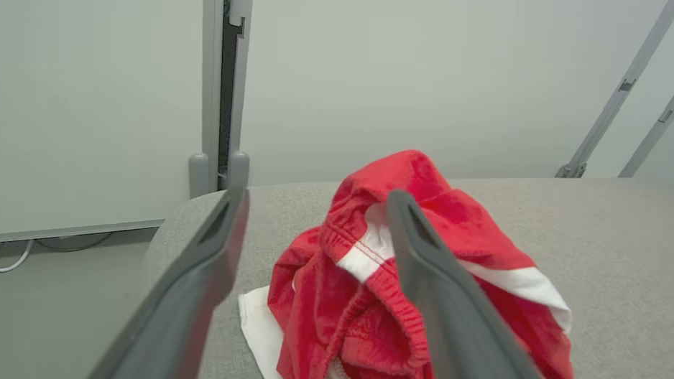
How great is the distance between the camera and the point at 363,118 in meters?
0.77

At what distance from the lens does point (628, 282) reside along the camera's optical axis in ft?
1.30

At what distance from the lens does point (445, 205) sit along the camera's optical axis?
0.21m

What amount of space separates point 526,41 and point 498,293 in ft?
2.54

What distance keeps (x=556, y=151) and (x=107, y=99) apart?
1.17 meters

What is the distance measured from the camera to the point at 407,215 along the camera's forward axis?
9.5cm

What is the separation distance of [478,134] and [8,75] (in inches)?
37.85

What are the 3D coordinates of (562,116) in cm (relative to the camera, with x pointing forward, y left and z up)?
(98.3, -62.3, 20.2)

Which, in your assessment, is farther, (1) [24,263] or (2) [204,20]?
(1) [24,263]

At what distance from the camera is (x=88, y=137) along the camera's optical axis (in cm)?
57.7

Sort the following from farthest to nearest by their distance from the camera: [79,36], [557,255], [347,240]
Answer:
[79,36] > [557,255] > [347,240]

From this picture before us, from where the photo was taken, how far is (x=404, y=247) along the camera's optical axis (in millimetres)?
87

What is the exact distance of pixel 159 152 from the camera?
0.65 meters

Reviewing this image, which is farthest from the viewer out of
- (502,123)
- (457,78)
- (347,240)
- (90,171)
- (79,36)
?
(502,123)

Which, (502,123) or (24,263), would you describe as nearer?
(24,263)

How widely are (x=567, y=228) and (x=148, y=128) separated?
67.7 cm

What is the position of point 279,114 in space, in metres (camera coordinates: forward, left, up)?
(0.692, 0.117, 0.150)

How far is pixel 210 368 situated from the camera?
9.70 inches

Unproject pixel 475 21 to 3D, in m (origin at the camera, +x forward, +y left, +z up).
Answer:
(0.709, -0.279, 0.340)

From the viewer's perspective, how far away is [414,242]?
3.33 inches

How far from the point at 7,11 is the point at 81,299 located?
1.626ft

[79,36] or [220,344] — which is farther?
[79,36]

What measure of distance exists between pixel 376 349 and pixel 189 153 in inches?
23.54
